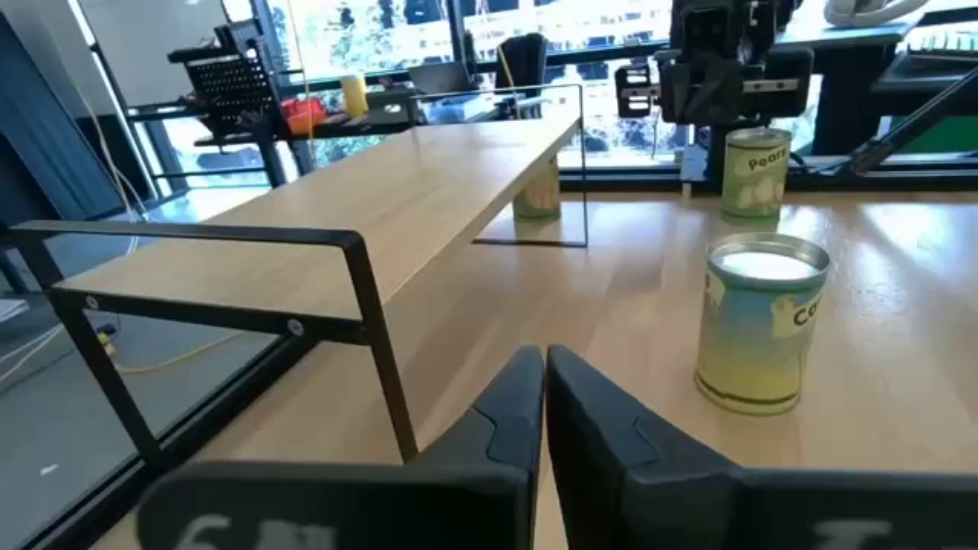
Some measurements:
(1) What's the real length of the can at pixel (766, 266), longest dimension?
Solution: 11.6 cm
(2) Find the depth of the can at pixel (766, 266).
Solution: 29.7 cm
